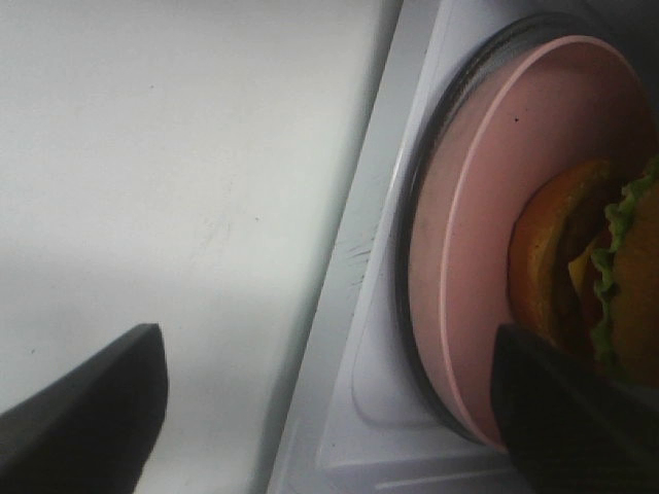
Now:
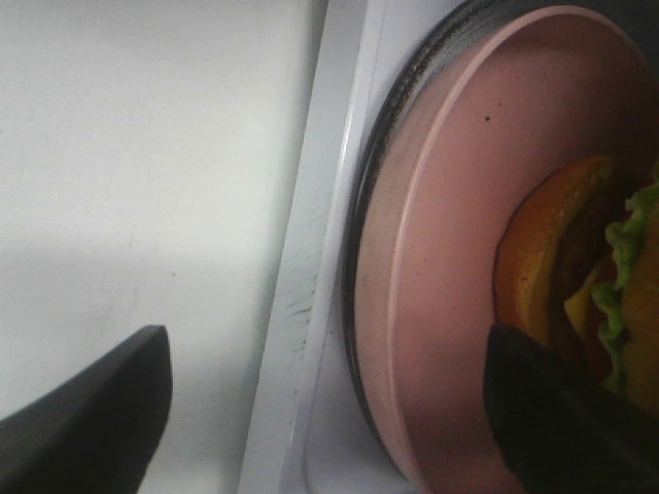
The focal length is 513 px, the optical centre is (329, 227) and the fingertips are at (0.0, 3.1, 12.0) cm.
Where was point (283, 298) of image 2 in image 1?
[344, 245]
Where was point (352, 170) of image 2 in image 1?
[412, 146]
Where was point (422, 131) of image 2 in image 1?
[474, 124]
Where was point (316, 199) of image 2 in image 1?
[380, 168]
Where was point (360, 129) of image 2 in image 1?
[421, 115]
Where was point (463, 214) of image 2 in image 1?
[491, 195]
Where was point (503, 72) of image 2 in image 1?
[531, 85]
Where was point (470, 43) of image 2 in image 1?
[508, 59]
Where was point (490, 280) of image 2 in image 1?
[506, 251]
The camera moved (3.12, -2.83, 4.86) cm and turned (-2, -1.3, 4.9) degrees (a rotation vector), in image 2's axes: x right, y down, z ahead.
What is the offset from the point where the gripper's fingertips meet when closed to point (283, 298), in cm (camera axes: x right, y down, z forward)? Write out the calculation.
Match in image 1: (344, 245)
Lens distortion: small
Without the rotation = (344, 245) rotated by (2, 1.3, -4.9) degrees = (356, 225)
Parallax in x = 356 - 283 = 73 px
Pixels from centre = 356 - 329 = 27 px
Depth = (focal length × move right - pixels from centre × move ahead) / parallax = (513 × 3.12 - 27 × 4.86) / 73 = (1600.56 - 131.22) / 73 = 1469.34 / 73 = 20.1 cm
Right of the camera = (x - centre x) × depth / focal length = (283 - 329) × 20.1 / 513 = -1.8 cm
Down from the camera = (y - centre y) × depth / focal length = (298 - 227) × 20.1 / 513 = 2.8 cm
Offset = (right, down, depth) - fingertips = (-1.8, 2.8, 20.1) - (0.0, 3.1, 12.0) = (-1.8, -0.3, 8.1) cm
Between the fingers? no
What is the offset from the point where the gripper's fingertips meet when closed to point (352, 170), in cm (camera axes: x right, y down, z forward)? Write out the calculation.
Match in image 1: (412, 146)
Lens distortion: small
Without the rotation = (412, 146) rotated by (2, 1.3, -4.9) degrees = (416, 120)
Parallax in x = 416 - 352 = 64 px
Pixels from centre = 416 - 329 = 87 px
Depth = (focal length × move right - pixels from centre × move ahead) / parallax = (513 × 3.12 - 87 × 4.86) / 64 = (1600.56 - 422.82) / 64 = 1177.74 / 64 = 18.4 cm
Right of the camera = (x - centre x) × depth / focal length = (352 - 329) × 18.4 / 513 = 0.8 cm
Down from the camera = (y - centre y) × depth / focal length = (170 - 227) × 18.4 / 513 = -2.0 cm
Offset = (right, down, depth) - fingertips = (0.8, -2.0, 18.4) - (0.0, 3.1, 12.0) = (0.8, -5.1, 6.4) cm
Between the fingers? no
